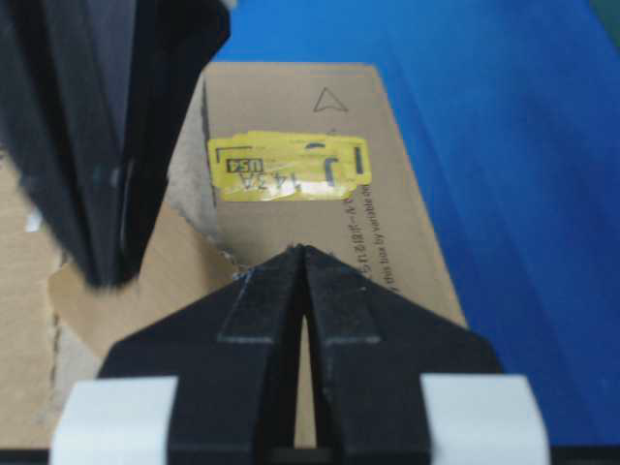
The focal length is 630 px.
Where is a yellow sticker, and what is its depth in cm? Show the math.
Location: (289, 167)
Edges: (210, 166), (370, 166)
Size in the image = 370 - 210 = 160 px
Real size ≈ 6.1 cm
Distance from the camera = focal length × real size / size in the image = 630 × 6.1 / 160 = 24.0 cm
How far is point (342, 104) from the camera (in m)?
0.264
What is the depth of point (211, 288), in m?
0.198
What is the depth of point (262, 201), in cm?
22.8
